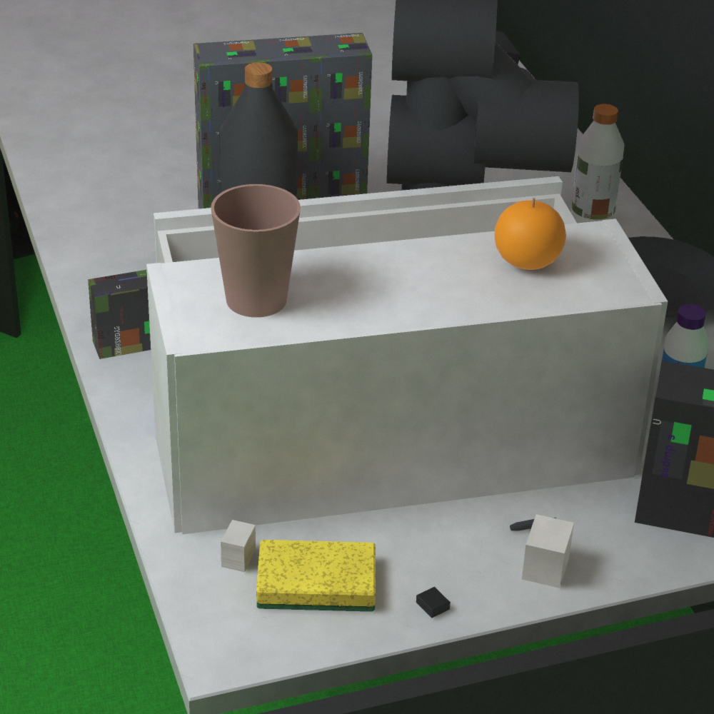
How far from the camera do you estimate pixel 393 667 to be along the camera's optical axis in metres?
1.658

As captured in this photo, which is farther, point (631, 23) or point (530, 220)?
point (631, 23)

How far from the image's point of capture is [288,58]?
2002 mm

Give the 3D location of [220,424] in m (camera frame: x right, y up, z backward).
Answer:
(-0.132, -0.066, -1.697)

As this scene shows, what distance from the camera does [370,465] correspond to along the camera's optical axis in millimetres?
1771

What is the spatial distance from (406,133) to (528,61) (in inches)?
43.65

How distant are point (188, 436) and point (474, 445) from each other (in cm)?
29.8

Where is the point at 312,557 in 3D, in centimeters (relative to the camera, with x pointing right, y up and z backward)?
(-4.4, -19.7, -171.4)

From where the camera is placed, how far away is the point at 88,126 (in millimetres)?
2435

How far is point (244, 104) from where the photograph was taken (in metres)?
1.930

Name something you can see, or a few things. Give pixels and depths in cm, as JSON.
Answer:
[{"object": "sponge", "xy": [316, 575], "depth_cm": 169.3}, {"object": "block", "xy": [433, 602], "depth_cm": 168.8}]

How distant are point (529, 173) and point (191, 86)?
525mm

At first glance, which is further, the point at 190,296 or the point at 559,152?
the point at 559,152

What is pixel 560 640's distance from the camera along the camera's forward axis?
2711 mm

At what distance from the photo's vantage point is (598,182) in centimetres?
221.5

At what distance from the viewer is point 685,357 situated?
190.1 cm

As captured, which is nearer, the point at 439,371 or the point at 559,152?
the point at 439,371

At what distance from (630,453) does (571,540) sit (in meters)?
0.145
